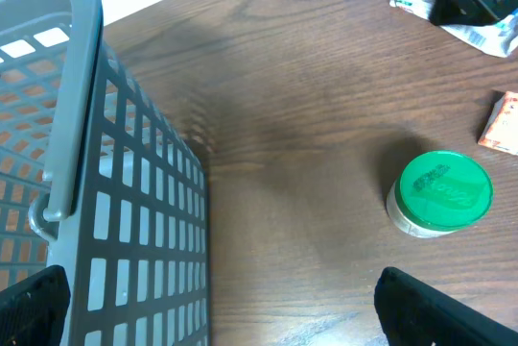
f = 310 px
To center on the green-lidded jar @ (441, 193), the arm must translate right.
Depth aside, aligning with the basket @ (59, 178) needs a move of 6.7 centimetres to the left and 1.3 centimetres up.
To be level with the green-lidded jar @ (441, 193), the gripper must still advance 14.8 centimetres.
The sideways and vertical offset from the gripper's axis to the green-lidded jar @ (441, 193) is 17.8 centimetres to the right and 5.3 centimetres down.
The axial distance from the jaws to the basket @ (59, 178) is 4.5 centimetres.
